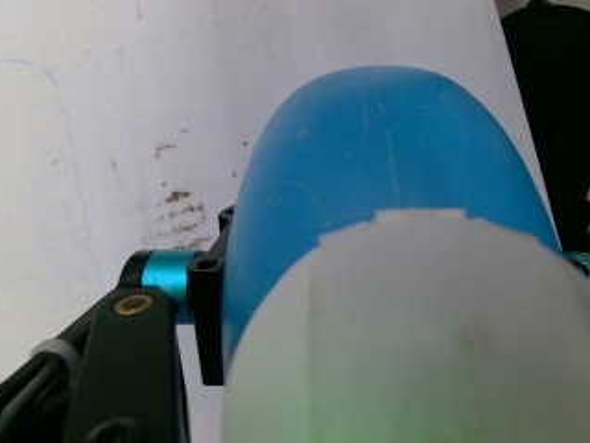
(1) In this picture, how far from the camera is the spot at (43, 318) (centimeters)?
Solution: 27.9 cm
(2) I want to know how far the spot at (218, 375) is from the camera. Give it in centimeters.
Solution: 10.2 cm
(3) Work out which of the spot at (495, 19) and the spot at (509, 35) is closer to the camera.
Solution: the spot at (495, 19)
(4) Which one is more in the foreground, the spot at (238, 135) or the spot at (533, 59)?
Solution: the spot at (238, 135)
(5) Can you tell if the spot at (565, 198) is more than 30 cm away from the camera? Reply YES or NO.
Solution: YES
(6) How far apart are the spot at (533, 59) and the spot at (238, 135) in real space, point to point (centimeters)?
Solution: 30.4 cm
